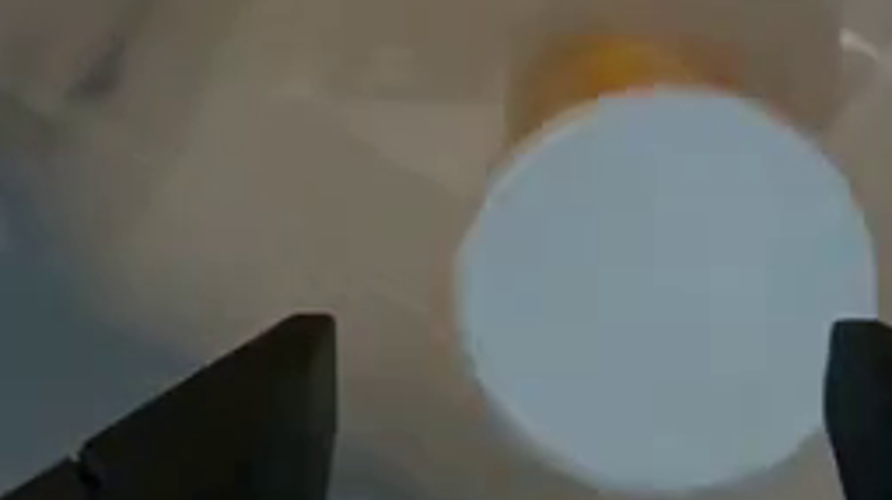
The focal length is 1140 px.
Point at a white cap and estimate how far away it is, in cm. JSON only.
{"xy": [669, 250], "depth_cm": 11.1}
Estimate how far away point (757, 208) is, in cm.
11.0
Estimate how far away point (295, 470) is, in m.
0.090
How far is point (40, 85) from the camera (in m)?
0.194
